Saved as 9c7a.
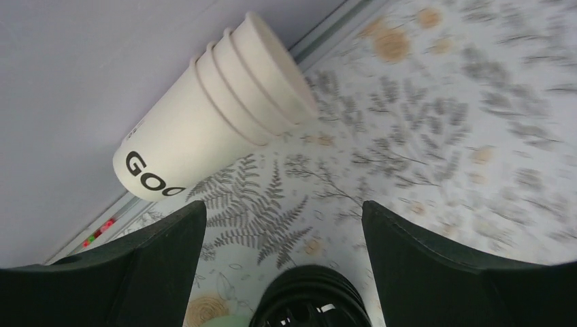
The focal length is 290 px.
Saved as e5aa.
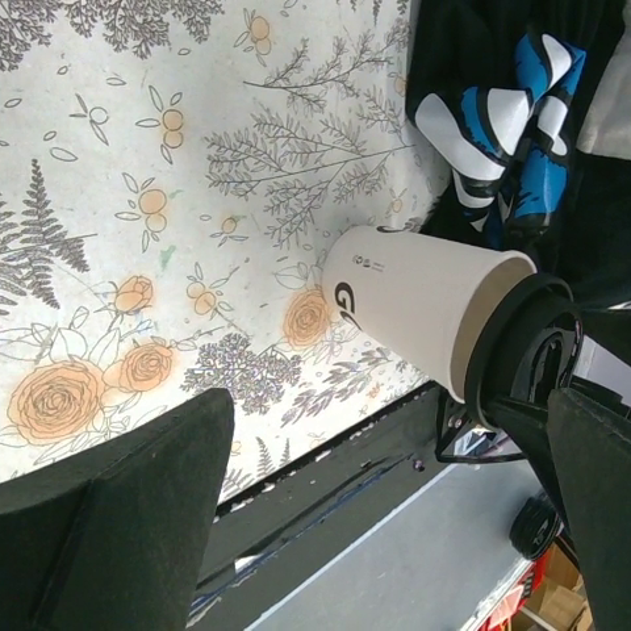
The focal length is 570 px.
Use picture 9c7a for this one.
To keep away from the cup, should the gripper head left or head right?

Right.

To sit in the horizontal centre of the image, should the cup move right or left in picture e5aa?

Left.

